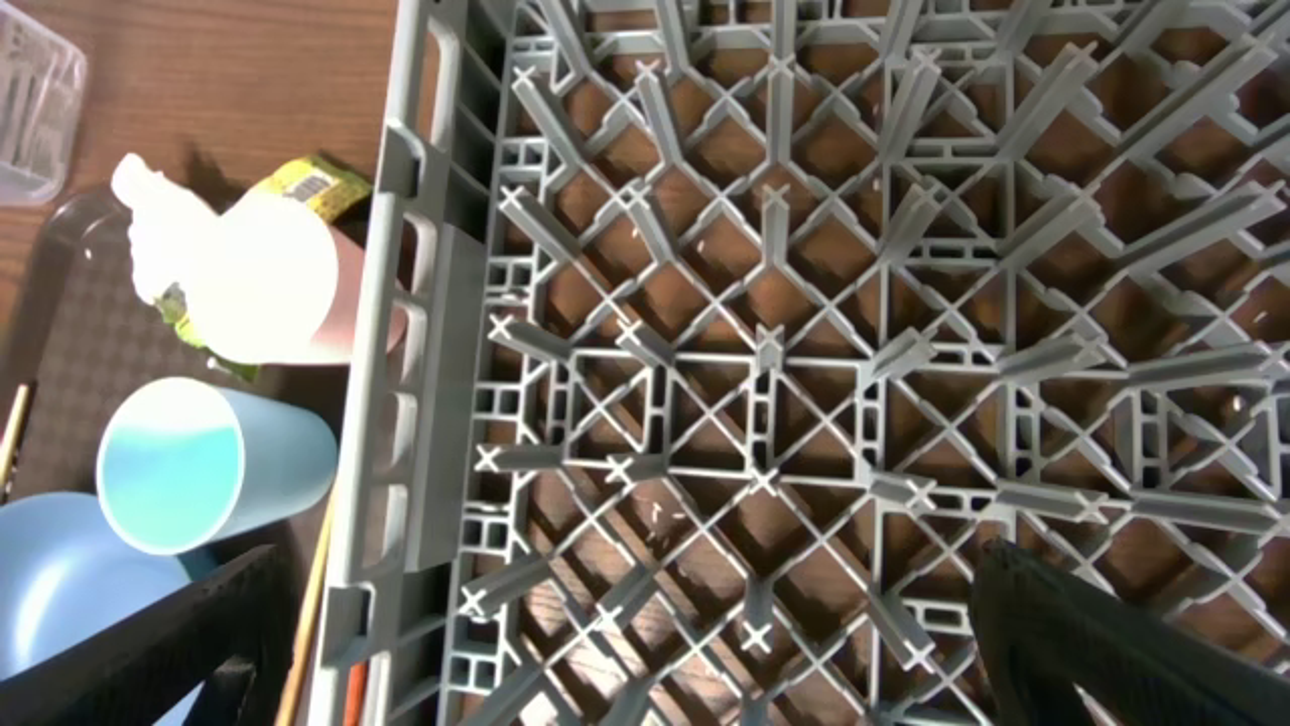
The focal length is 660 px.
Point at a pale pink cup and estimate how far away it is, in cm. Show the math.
Pixel: (275, 275)
Endpoints: (261, 361), (284, 199)
Size in the image = sqrt((284 - 261)^2 + (361 - 199)^2) = 164 px
Physical size ≈ 7.4 cm
Distance = focal length * physical size / size in the image = 660 * 7.4 / 164 = 29.8 cm
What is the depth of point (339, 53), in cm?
40.8
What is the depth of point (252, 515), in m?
0.296
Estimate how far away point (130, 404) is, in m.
0.294
